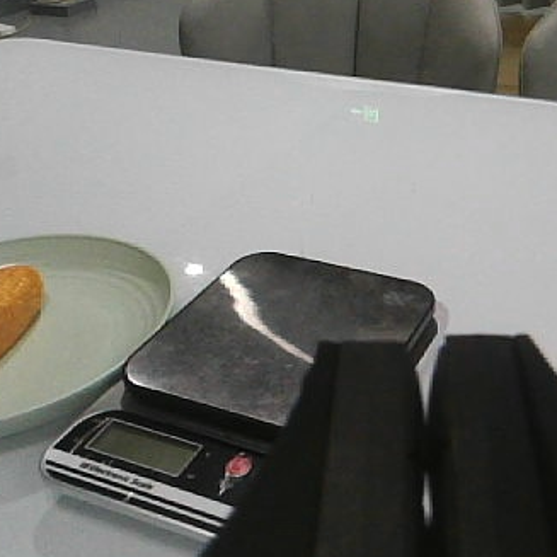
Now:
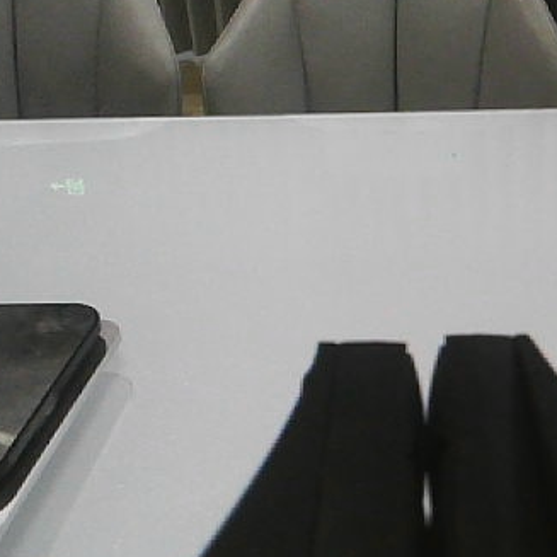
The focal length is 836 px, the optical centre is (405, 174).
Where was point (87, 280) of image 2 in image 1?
[416, 251]
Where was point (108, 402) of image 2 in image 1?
hidden
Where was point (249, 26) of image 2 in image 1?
out of view
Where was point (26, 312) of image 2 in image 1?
[374, 281]
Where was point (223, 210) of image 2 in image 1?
[538, 203]
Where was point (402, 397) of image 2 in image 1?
on the gripper
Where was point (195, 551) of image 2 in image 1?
hidden
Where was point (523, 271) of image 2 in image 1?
out of view
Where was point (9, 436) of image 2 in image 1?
hidden
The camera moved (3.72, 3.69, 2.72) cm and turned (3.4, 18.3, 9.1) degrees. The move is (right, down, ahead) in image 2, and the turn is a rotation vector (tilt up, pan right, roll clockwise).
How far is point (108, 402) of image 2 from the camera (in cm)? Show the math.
In image 1: hidden, so can't triangulate
Depth by eye: about 43.5 cm
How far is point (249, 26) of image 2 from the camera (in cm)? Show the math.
In image 1: out of view, so can't triangulate
Depth by eye: about 110.3 cm
